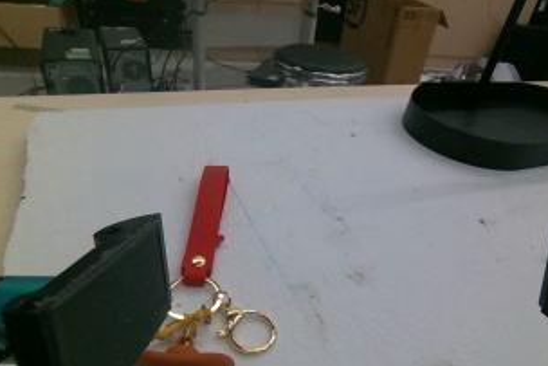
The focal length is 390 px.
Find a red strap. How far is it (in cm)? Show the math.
Position in the image: (204, 238)
Opposite edges: (191, 222), (219, 228)
Size in the image = √((219 − 191)² + (228 − 222)²) = 29 px
True size ≈ 1.8 cm
Depth = focal length × true size ÷ size in the image = 390 × 1.8 ÷ 29 = 24.2 cm
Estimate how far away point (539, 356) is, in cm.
20.8
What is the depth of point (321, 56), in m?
1.309
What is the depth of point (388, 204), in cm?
30.4
